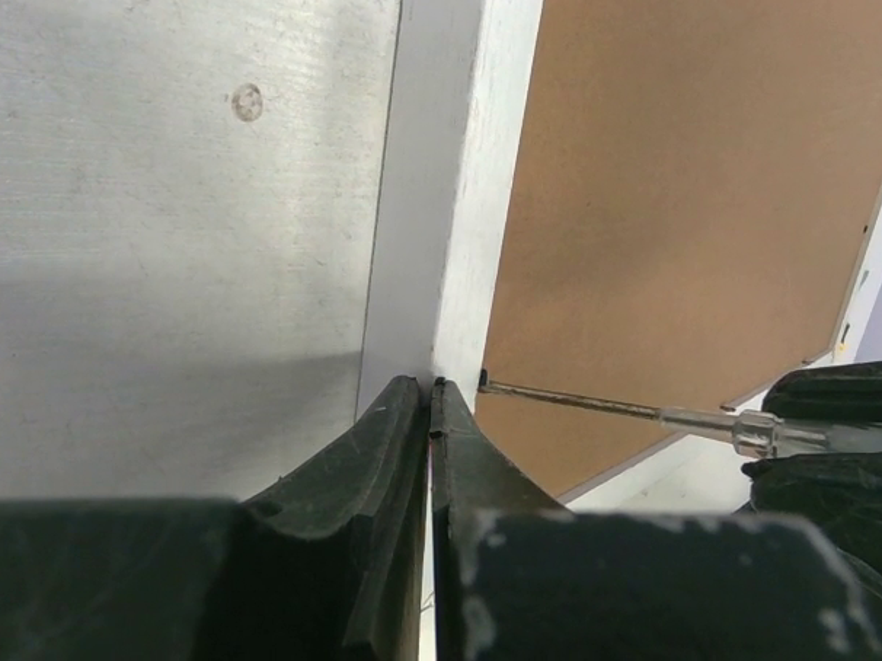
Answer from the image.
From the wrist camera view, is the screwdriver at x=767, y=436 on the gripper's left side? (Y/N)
N.

